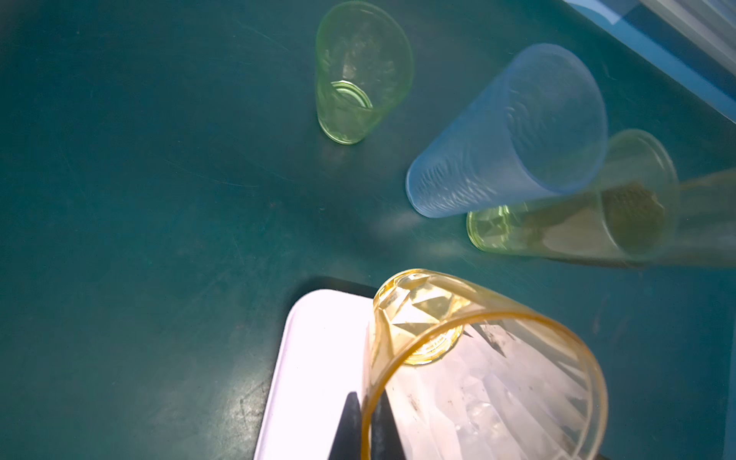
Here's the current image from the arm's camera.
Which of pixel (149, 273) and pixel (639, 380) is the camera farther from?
pixel (639, 380)

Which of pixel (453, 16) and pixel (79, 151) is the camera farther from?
pixel (453, 16)

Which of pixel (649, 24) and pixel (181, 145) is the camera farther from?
pixel (649, 24)

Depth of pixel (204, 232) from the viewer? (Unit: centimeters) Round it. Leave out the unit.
22

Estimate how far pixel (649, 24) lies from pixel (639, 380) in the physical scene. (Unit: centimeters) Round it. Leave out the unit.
47

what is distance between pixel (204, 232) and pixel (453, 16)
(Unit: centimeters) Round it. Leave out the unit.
35

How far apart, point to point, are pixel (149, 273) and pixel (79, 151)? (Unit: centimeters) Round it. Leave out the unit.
10

